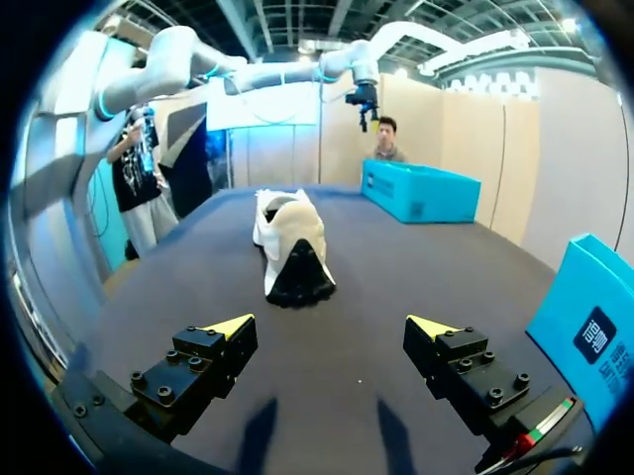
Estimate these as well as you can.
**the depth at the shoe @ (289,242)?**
225 millimeters

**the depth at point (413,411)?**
123 millimeters

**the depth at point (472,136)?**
1697 millimeters

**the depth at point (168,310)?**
208 millimeters

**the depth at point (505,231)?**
1645 millimeters

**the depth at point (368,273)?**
320 millimeters

